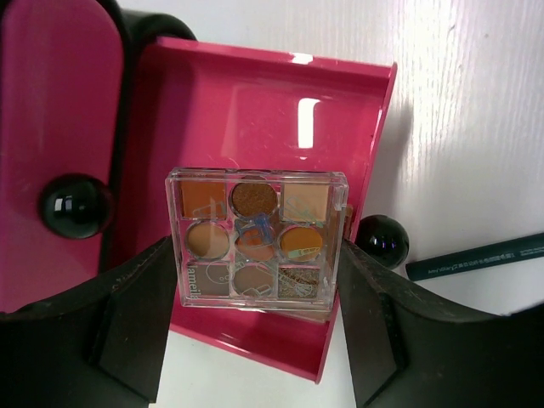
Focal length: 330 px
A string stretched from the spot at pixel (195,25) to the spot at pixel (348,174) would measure 8 inches.
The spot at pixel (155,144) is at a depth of 9 inches.
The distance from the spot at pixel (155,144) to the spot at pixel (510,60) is 9 inches.
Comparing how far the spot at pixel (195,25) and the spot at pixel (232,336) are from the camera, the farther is the spot at pixel (195,25).
